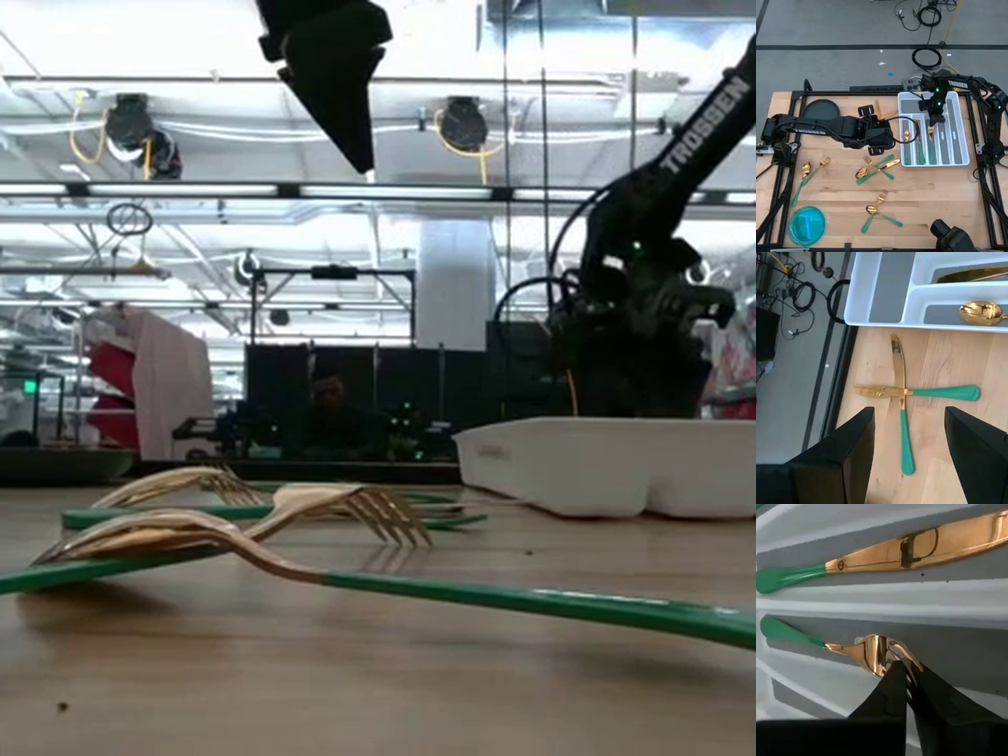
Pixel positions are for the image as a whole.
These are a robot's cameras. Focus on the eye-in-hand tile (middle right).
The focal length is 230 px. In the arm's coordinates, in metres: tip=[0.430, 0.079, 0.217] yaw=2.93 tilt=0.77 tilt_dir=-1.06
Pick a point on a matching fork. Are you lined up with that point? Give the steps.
Matching fork: at (918, 392)
Going straight down, the gripper lands at: (993, 423)
Error right in the picture ≈ -0.106 m
Error up in the picture ≈ 0.049 m
Picture right, in the arm's axes = (cos(yaw), sin(yaw)) = (cos(2.93), sin(2.93)) = (-0.978, 0.210)
Picture up, in the arm's axes = (-sin(yaw), cos(yaw)) = (-0.210, -0.978)
Move = error right · picture right + error up · picture up = -0.106 · (-0.978, 0.210) + 0.049 · (-0.210, -0.978) = (0.093, -0.070) m
New position = tip + move = (0.430, 0.079) + (0.093, -0.070) = (0.523, 0.009) m
Length of the move = √(0.093² + (-0.070)²) = 0.116 m
Lined up (within 0.02 m)? 0.116 ≥ 0.02, so no
